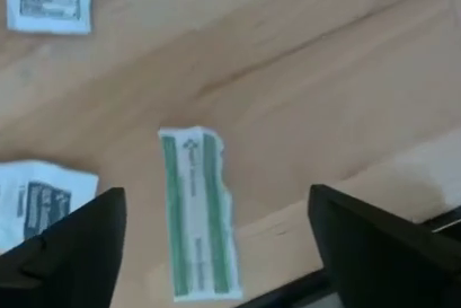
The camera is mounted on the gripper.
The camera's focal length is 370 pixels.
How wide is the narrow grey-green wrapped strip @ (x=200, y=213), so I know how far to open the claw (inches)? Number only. 1.2
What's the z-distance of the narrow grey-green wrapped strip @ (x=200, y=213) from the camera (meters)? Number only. 0.165
